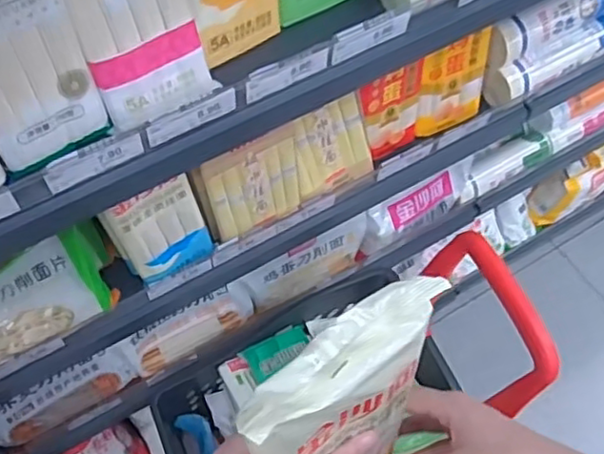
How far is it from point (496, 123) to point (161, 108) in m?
0.64

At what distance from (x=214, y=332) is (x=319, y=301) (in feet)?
0.69

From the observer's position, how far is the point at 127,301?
41.73 inches

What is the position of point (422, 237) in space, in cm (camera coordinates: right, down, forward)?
(25.1, 3.1, 139.3)

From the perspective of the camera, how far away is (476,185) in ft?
4.50

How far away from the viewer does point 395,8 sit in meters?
0.77

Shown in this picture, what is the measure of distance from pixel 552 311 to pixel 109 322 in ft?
4.43

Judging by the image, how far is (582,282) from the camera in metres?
1.84

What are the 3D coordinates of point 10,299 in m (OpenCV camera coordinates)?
(-0.370, 0.095, 0.806)

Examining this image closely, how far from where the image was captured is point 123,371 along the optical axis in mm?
1099

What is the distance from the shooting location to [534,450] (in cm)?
44.0

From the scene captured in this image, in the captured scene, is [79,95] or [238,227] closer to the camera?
[79,95]

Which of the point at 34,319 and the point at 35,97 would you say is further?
the point at 34,319

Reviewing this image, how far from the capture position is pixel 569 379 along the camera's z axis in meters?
1.91

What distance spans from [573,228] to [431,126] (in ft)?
3.02

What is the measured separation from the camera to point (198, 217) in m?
0.88

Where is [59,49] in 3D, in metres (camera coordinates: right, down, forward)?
(-0.221, -0.157, 0.608)

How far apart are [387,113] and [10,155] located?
56.8 centimetres

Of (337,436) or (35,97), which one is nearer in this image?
(337,436)

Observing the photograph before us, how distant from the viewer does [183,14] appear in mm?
662

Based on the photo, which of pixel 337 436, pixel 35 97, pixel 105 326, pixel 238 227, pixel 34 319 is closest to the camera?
pixel 337 436

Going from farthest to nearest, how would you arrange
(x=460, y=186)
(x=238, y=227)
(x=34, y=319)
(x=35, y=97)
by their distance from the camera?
(x=460, y=186), (x=238, y=227), (x=34, y=319), (x=35, y=97)

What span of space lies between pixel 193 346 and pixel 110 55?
0.65 m
